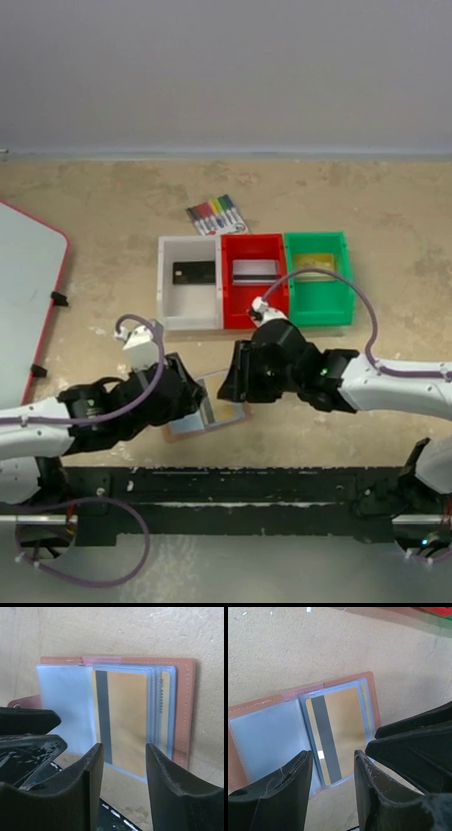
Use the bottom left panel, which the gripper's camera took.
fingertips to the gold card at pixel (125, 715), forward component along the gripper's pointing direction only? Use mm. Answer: 35 mm
